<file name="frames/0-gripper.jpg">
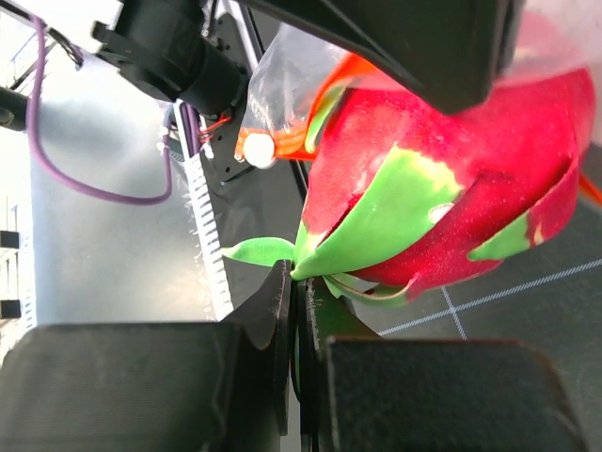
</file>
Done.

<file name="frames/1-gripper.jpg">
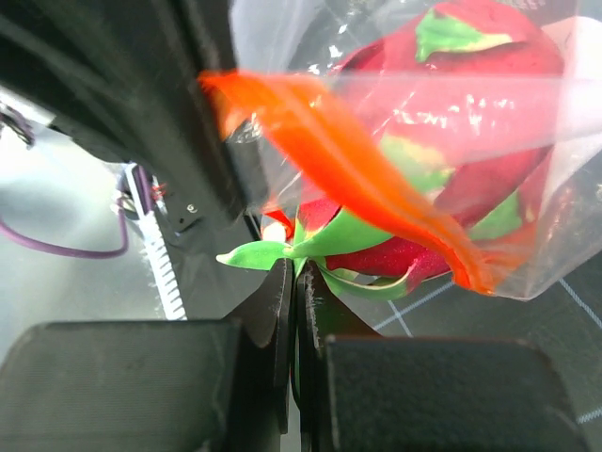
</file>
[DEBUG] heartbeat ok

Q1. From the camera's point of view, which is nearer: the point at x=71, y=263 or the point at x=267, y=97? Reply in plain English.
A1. Between the point at x=71, y=263 and the point at x=267, y=97, the one more in the foreground is the point at x=267, y=97.

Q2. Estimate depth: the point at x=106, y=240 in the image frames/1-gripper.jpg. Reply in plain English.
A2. The distance from the camera to the point at x=106, y=240 in the image frames/1-gripper.jpg is 46.7 centimeters.

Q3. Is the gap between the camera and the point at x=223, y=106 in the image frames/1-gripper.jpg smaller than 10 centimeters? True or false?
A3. True

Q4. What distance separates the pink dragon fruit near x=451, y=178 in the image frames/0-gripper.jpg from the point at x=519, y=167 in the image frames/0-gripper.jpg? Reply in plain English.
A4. Measured in 3D, the distance from the pink dragon fruit near x=451, y=178 in the image frames/0-gripper.jpg to the point at x=519, y=167 in the image frames/0-gripper.jpg is 1.8 centimeters.

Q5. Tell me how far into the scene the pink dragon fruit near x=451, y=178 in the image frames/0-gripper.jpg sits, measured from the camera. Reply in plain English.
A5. By my estimate, the pink dragon fruit near x=451, y=178 in the image frames/0-gripper.jpg is 9.4 centimeters from the camera.

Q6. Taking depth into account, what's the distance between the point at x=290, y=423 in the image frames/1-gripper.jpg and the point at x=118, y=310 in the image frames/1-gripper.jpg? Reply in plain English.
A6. The Euclidean distance from the point at x=290, y=423 in the image frames/1-gripper.jpg to the point at x=118, y=310 in the image frames/1-gripper.jpg measures 38.5 centimeters.

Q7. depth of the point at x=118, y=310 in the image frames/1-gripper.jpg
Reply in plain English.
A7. From the lens, the point at x=118, y=310 in the image frames/1-gripper.jpg is about 42.5 centimeters away.

